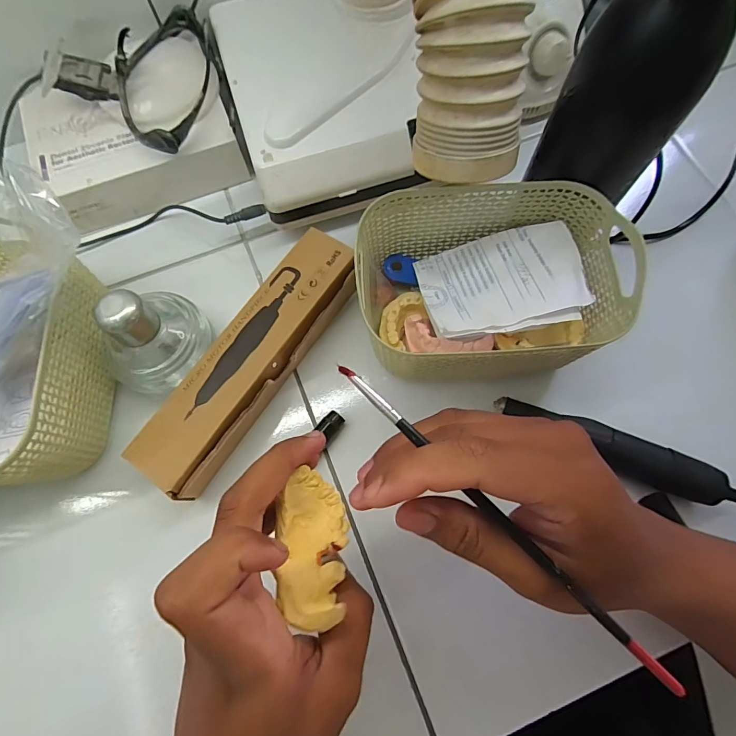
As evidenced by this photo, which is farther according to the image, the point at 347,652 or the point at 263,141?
the point at 263,141

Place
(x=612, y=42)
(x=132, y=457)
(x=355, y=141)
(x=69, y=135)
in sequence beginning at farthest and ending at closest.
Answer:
(x=69, y=135)
(x=355, y=141)
(x=132, y=457)
(x=612, y=42)

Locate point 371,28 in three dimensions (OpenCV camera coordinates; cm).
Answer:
(0.3, -27.3, 33.3)

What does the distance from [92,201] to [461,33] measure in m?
0.311

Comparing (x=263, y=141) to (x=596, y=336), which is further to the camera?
(x=263, y=141)

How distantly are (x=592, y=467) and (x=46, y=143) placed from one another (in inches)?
18.11

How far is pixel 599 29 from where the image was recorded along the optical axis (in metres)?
0.225

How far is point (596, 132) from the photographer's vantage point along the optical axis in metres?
0.256

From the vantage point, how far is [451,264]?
0.310m

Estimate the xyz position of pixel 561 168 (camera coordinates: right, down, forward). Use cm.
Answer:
(13.3, -13.7, 28.5)

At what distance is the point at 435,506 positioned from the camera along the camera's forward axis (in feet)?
0.548

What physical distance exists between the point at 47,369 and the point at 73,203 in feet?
0.553

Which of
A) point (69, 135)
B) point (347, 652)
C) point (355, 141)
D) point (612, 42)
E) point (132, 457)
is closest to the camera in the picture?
point (347, 652)

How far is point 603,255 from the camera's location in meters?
0.282

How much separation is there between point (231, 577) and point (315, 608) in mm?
44

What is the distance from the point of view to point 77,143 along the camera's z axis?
34.9 centimetres

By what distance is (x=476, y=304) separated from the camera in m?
0.283

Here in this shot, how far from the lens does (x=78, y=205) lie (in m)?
0.342

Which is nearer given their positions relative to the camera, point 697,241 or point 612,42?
point 612,42

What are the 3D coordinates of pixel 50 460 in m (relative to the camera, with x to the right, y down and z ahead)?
(-0.196, 0.057, 0.256)

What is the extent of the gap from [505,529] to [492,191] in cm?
22.2

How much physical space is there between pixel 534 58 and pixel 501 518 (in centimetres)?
38.7

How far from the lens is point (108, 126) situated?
353 mm
